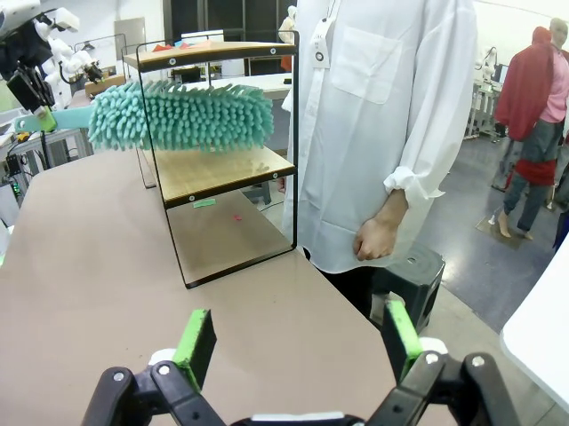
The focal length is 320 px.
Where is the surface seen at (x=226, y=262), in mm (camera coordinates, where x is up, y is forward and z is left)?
(-70, 545, 102)

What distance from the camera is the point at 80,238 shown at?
0.594m

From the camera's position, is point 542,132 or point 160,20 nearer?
point 542,132

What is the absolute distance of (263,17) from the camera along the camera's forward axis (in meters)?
6.690

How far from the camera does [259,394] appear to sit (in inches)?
13.57

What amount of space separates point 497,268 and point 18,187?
3456 millimetres

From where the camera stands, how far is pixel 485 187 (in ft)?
8.401

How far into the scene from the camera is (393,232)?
1.981 feet

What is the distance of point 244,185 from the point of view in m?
0.455

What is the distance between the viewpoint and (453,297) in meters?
1.503

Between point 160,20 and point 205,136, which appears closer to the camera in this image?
point 205,136

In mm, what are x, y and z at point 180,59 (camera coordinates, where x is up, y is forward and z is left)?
(183, 317, 118)

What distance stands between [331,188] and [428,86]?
0.284 metres

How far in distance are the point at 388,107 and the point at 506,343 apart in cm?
44.5

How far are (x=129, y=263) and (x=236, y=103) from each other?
0.341 meters

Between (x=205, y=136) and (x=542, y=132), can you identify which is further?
(x=542, y=132)

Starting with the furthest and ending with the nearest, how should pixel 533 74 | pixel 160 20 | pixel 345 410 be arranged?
pixel 160 20 → pixel 533 74 → pixel 345 410

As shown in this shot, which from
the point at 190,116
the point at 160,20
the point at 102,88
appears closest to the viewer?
the point at 190,116

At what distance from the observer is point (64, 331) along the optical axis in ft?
1.300

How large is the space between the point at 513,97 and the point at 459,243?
101.8 cm

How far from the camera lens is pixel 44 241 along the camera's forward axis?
581 mm

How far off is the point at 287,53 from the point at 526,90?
1863 millimetres

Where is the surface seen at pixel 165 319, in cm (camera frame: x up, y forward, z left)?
(-14.5, 43.6, 17.7)
